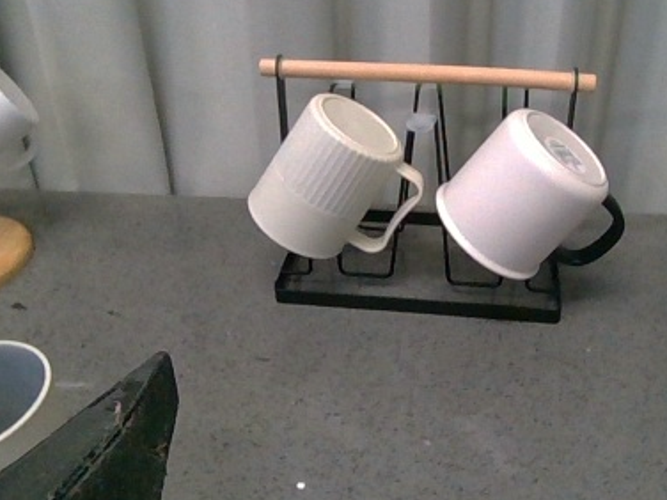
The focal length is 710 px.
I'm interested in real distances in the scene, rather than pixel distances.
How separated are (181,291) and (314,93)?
19.5cm

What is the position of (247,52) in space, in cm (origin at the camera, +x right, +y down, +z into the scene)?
(-7.6, -17.6, 62.8)

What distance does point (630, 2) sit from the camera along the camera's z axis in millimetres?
592

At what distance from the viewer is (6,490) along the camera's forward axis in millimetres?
75

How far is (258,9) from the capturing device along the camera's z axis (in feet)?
1.97

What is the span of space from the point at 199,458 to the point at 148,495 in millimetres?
372

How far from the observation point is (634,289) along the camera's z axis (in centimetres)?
56.4

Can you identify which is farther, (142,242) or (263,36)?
(142,242)

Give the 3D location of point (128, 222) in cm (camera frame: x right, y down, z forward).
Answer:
(-19.3, -2.7, 68.9)

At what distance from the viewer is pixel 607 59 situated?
61.9 centimetres

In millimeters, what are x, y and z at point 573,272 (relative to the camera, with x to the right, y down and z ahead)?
(205, 19, 588)

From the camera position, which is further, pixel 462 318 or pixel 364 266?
pixel 364 266

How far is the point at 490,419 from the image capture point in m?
0.46

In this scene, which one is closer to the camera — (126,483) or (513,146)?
(126,483)

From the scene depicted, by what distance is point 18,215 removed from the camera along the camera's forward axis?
2.323ft

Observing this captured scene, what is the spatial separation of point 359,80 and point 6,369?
0.30 metres

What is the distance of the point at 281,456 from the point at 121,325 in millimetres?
186

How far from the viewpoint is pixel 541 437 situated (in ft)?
1.45

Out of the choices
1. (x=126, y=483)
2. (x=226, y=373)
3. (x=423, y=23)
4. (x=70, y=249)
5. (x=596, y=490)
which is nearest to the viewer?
(x=126, y=483)

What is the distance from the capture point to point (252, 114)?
0.66 meters

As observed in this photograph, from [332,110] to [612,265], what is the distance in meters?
0.29

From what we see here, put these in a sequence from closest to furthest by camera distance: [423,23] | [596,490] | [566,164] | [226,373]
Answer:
1. [596,490]
2. [566,164]
3. [226,373]
4. [423,23]

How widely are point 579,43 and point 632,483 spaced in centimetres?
37.2
